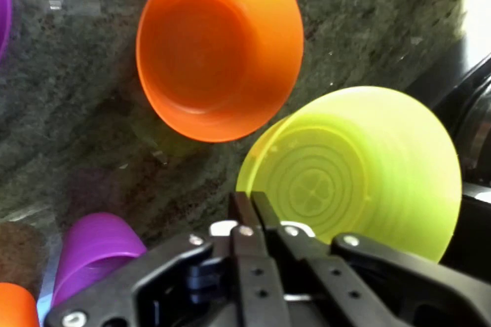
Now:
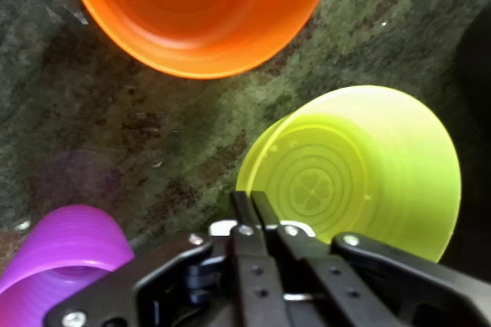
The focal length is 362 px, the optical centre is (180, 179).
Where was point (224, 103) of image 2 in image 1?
[215, 149]
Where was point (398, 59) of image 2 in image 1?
hidden
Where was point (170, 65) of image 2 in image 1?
[189, 131]
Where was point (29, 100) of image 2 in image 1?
[82, 137]
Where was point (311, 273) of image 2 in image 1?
on the gripper
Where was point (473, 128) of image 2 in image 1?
hidden
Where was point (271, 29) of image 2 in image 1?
[253, 112]
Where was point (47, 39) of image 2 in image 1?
[102, 97]
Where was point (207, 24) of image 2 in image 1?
[210, 98]
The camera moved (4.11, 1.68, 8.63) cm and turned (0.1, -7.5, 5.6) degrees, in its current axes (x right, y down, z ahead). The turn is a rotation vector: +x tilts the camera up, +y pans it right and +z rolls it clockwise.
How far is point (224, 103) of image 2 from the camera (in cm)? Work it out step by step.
Match in image 1: (215, 149)
Lens distortion: small
Corrected for the turn = (215, 149) rotated by (-0.1, 7.5, -5.6) degrees = (260, 143)
Disparity in y = 143 − 103 = 40 px
Pixels from centre = 143 − 179 = -36 px
Depth = (focal length × move down − pixels from centre × move ahead) ÷ disparity = (362 × 1.68 − (-36) × 8.63) ÷ 40 = (608.16 − (-310.68)) ÷ 40 = 918.84 ÷ 40 = 23.0 cm
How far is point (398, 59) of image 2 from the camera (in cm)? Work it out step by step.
Match in image 1: hidden, so can't triangulate
Estimated depth ≈ 24.0 cm
